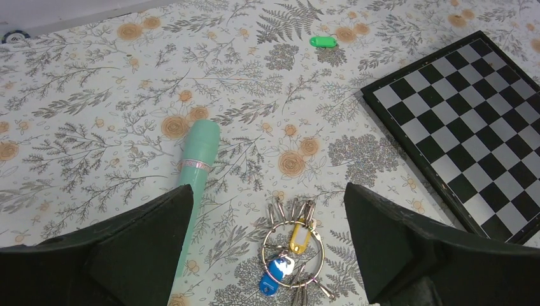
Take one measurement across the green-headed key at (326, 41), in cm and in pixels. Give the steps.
True span ≈ 5.1 cm
Opposite edges: (309, 41), (337, 42)
Span in the image = √((337 − 309)² + (42 − 41)²) = 28 px
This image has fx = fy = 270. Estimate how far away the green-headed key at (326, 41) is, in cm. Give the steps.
Depth = focal length × true span ÷ span in the image = 270 × 5.1 ÷ 28 = 49.2 cm
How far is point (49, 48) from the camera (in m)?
0.43
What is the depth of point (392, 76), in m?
0.47
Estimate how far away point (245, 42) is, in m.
0.48
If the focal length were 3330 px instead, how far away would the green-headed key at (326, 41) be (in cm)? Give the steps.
Depth = focal length × true span ÷ span in the image = 3330 × 5.1 ÷ 28 = 606.5 cm
